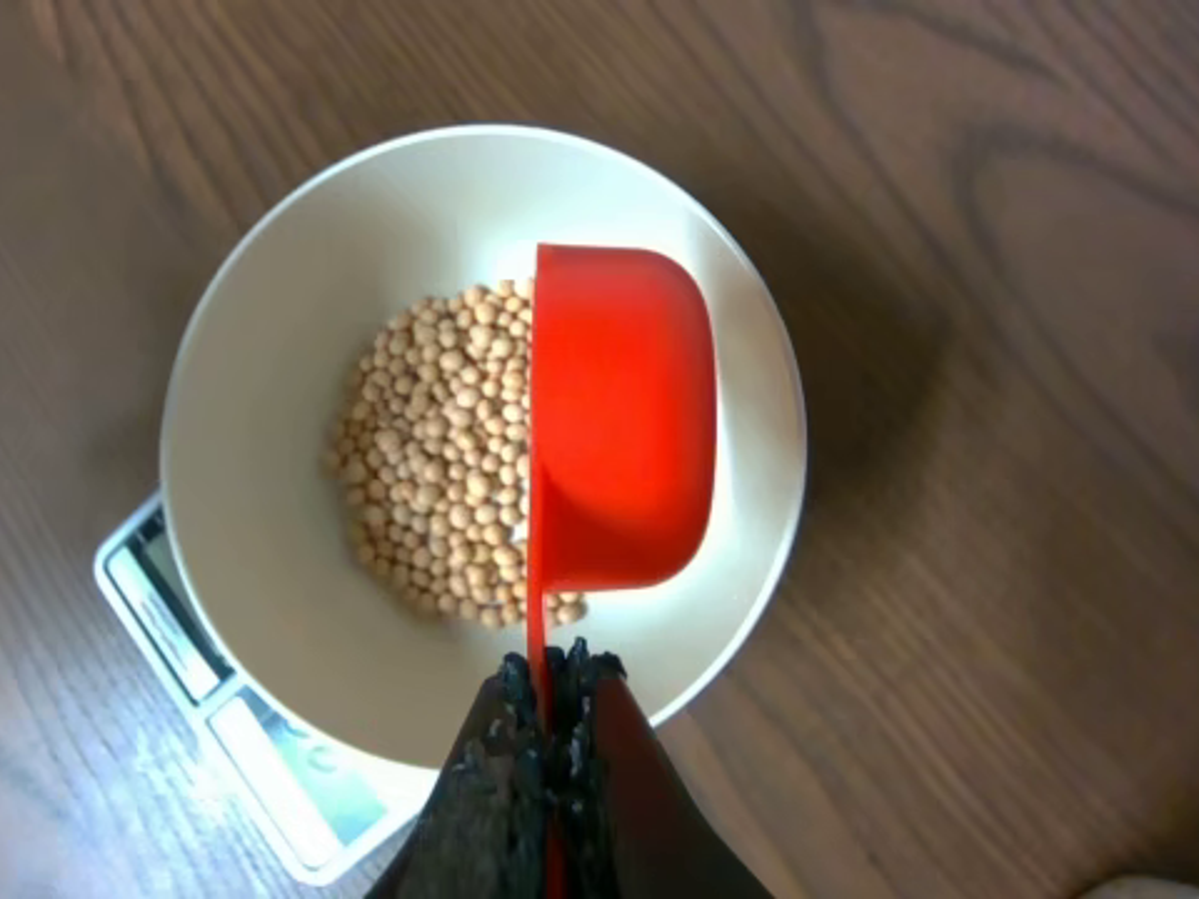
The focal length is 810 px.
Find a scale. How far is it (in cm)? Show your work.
Position in the image: (333, 797)
Edges: (97, 555), (380, 841)
Size in the image = sqrt((380 - 97)^2 + (841 - 555)^2) = 402 px
Actual size: about 15.2 cm
Distance = focal length * actual size / size in the image = 810 * 15.2 / 402 = 30.6 cm
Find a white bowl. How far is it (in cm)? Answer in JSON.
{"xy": [423, 221], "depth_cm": 24.4}
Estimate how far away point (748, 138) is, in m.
0.310
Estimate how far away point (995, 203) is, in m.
0.293
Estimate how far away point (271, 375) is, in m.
0.244
